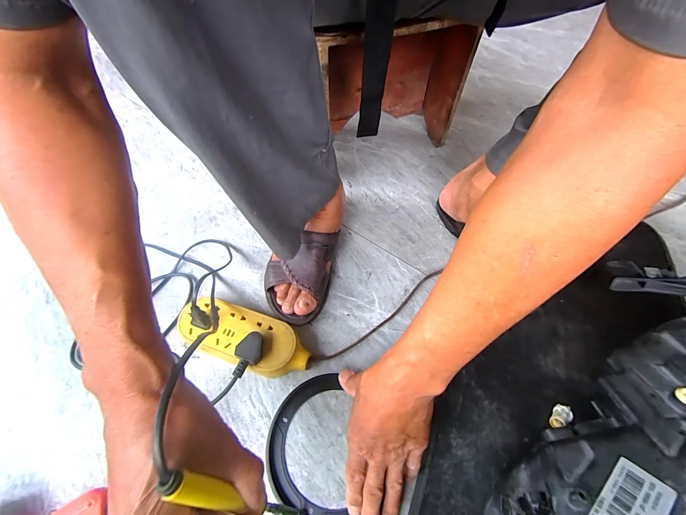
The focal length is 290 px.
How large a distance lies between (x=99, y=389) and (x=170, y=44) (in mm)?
217

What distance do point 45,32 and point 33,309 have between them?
1.421ft

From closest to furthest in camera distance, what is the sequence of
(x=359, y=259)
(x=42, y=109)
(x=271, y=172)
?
(x=42, y=109) < (x=271, y=172) < (x=359, y=259)

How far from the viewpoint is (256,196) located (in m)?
0.287

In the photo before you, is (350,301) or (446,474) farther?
(350,301)

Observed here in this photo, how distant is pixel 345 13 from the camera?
0.353 meters

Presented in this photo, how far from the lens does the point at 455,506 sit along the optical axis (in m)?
0.326

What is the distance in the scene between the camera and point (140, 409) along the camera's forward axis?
0.190 m

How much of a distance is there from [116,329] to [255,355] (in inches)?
7.62

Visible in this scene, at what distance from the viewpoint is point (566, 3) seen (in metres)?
0.312

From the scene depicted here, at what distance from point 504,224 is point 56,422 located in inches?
21.29

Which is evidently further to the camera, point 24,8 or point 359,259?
point 359,259

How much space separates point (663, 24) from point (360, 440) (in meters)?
0.358

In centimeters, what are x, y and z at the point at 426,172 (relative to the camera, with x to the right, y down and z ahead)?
(17.5, -17.7, 61.4)

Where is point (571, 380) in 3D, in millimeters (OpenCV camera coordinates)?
(306, 165, 394)

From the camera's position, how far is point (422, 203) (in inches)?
22.51

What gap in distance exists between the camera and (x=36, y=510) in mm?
318

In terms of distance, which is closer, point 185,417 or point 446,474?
point 185,417

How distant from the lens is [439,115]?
0.613 m

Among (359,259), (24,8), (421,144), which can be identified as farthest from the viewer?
(421,144)

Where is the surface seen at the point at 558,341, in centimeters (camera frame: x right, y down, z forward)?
(30.5, 11.9, 41.6)

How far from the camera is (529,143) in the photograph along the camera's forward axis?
7.63 inches

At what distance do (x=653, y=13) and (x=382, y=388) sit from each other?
29.0cm
